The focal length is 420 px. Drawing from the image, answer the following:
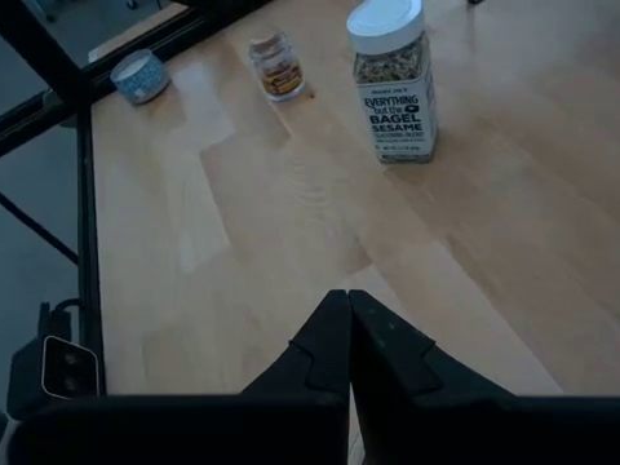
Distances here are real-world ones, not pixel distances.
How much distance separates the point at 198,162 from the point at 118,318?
166 millimetres

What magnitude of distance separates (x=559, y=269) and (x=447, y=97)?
0.573 ft

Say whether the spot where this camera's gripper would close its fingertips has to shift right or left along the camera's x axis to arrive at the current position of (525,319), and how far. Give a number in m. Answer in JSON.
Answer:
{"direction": "right", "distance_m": 0.106}

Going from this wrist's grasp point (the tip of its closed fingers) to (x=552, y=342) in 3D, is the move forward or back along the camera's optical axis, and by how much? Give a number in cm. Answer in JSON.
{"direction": "forward", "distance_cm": 10.5}

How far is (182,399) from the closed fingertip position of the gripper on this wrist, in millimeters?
77

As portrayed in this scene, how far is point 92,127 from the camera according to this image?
0.54m

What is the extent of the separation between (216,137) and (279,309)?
21.9 cm

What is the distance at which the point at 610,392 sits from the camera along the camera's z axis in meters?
0.19

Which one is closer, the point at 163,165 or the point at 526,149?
the point at 526,149

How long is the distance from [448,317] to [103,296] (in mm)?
273

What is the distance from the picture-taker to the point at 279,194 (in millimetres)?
345

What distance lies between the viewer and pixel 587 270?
9.01 inches

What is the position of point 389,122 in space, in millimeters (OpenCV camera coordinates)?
(54, -76, 286)

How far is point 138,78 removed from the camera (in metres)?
0.50

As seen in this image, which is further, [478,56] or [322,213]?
[478,56]

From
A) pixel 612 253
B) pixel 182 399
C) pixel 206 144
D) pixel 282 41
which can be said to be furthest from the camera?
pixel 206 144

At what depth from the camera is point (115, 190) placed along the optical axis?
0.43 meters

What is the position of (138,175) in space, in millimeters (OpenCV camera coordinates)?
(-178, -60, 433)

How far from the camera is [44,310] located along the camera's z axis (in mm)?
304

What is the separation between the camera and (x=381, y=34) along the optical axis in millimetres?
235

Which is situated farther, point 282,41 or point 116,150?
point 116,150

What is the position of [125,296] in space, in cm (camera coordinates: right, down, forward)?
(-14.9, 5.2, 33.8)

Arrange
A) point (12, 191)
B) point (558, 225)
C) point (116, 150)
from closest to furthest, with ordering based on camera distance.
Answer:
point (558, 225) < point (116, 150) < point (12, 191)

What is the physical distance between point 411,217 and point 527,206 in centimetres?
7.2

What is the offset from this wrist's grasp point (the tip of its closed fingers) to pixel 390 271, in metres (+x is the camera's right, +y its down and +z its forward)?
(0.041, 0.007, 0.160)

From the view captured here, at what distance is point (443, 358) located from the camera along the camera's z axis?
0.223 feet

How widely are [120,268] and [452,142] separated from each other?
11.47 inches
